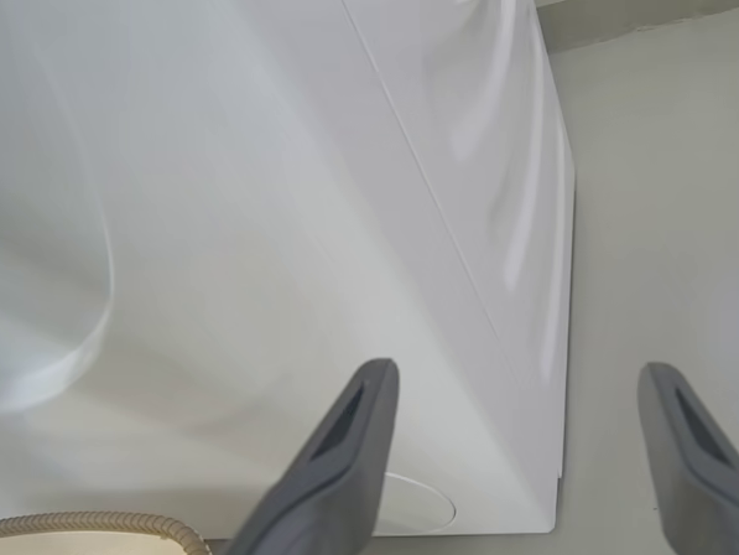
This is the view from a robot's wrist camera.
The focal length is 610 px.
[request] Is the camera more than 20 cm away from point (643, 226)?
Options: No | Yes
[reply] Yes
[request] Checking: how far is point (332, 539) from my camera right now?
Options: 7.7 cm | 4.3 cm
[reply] 7.7 cm
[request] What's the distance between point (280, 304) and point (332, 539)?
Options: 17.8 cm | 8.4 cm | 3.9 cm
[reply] 17.8 cm
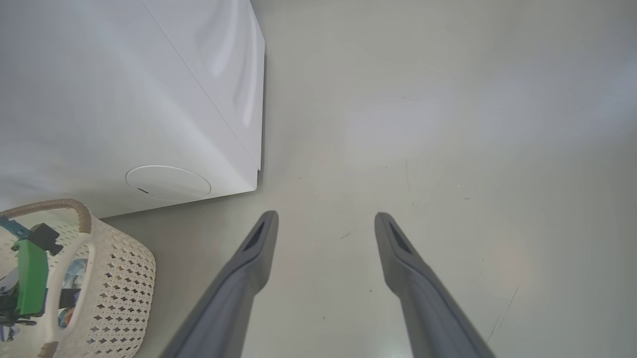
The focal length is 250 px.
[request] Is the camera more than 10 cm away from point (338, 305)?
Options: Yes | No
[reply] Yes
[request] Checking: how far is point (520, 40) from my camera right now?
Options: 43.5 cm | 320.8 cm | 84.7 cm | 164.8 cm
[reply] 43.5 cm
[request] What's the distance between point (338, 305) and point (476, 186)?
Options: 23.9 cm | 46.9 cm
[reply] 23.9 cm
